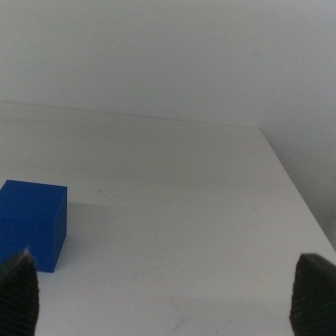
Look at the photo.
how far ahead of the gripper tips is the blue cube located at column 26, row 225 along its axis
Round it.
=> That'd be 0.18 metres.
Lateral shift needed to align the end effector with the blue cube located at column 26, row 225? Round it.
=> It comes to 0.10 metres to the left.
